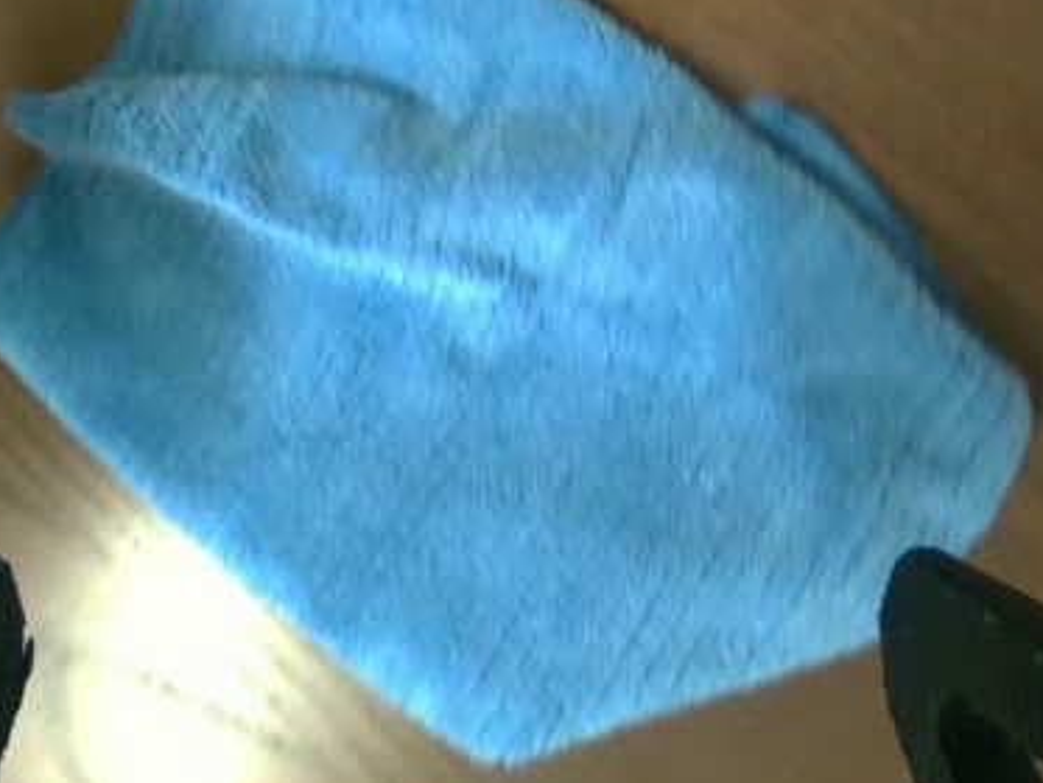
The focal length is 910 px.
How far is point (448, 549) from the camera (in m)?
0.27
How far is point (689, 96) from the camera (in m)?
0.26
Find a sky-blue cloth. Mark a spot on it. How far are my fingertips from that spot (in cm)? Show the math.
Where the fingertips would meet: at (437, 626), depth ≈ 9.5 cm
Sky-blue cloth: at (487, 322), depth ≈ 28.0 cm
Ahead = object depth − fingertip depth = 28.0 − 9.5 = 18.5 cm
Right of the fingertips ≈ 1.5 cm
Down from the fingertips ≈ -2.6 cm
Straight-line distance = √(ahead² + right² + down²) = √(18.5² + 1.5² + (-2.6)²) = 18.7 cm
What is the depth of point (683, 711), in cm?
26.5
